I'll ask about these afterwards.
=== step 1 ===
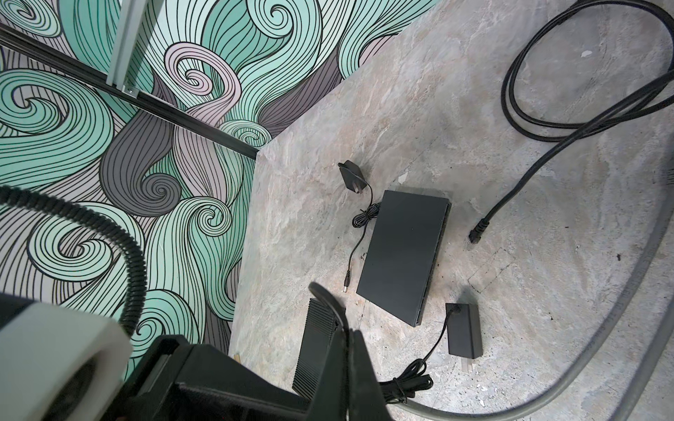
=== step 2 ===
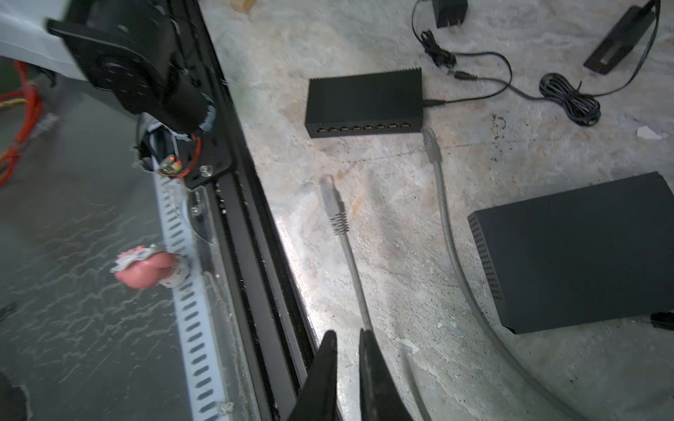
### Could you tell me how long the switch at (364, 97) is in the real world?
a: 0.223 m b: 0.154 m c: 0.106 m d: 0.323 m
b

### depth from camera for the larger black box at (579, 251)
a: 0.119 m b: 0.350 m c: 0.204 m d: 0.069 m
c

